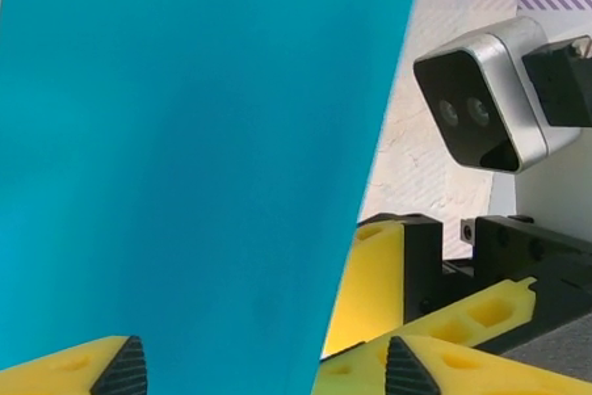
The distance from the gripper fingertips to the teal paper sheet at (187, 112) is what? Use a full sentence. -> The Euclidean distance from the gripper fingertips to the teal paper sheet is 9.2 cm.
